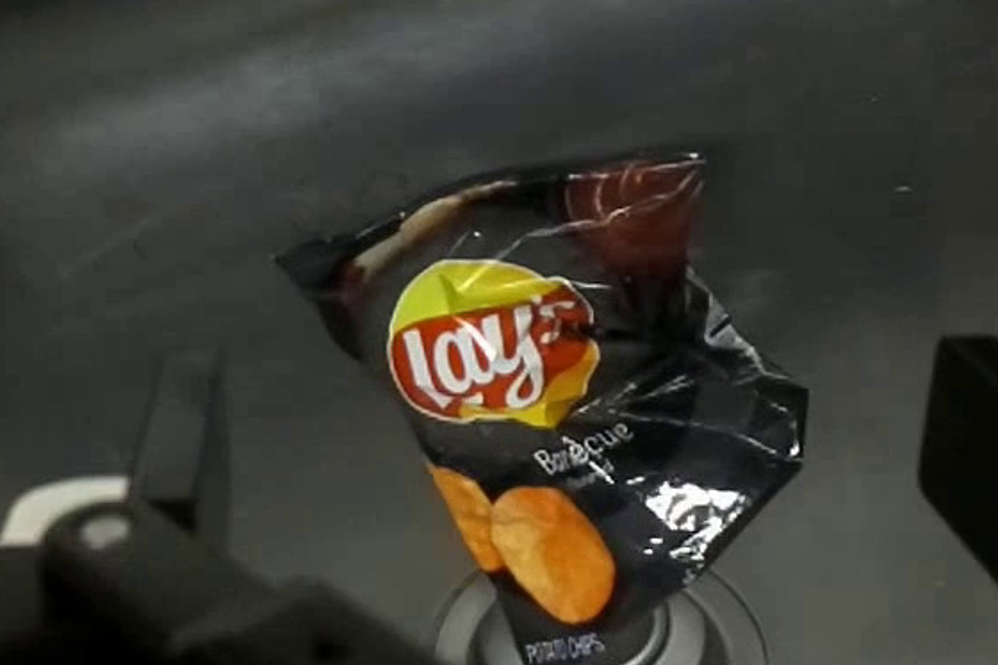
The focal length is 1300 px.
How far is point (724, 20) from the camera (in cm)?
36.1
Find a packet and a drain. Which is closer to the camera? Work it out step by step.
Packet: pixel (512, 298), depth ≈ 35.6 cm
Drain: pixel (695, 637), depth ≈ 43.2 cm
Compare the depths: 35.6 < 43.2
Closer: packet
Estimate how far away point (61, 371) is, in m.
0.414
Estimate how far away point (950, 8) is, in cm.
35.2
